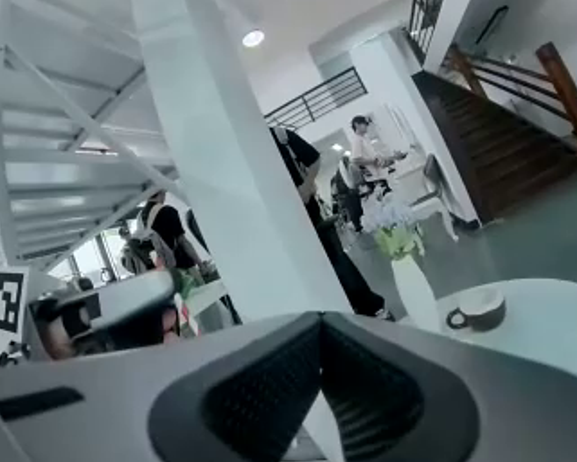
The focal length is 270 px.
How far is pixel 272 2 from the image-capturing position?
5.111 metres

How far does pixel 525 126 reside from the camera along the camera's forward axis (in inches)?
92.54

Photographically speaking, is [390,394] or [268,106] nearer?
[390,394]

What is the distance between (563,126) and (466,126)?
1.905 m

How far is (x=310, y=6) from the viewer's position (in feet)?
16.580

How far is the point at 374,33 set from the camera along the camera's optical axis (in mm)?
4960

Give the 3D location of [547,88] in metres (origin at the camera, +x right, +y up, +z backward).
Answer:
(2.982, 1.516, -2.028)

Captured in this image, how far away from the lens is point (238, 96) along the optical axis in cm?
71.3

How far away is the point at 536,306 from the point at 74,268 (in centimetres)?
627.4

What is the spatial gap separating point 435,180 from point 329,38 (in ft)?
16.076

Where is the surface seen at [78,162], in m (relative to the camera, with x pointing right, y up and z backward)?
(-0.489, 0.136, -0.543)

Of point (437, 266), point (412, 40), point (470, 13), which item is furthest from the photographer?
point (412, 40)

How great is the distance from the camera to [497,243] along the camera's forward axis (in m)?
1.761

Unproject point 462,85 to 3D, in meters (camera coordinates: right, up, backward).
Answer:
(3.114, 2.521, -3.798)

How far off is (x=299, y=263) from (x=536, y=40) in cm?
478.9

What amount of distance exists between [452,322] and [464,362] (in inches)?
23.33

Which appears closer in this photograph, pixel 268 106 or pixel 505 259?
pixel 505 259

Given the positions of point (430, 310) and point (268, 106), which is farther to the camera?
point (268, 106)

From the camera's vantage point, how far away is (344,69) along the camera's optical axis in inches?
214.31

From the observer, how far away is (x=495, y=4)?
242.7cm

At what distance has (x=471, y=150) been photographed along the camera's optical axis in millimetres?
2711

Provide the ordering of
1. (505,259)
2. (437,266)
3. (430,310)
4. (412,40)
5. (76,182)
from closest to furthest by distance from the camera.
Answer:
(430,310)
(76,182)
(505,259)
(437,266)
(412,40)

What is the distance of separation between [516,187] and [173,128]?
2960 millimetres
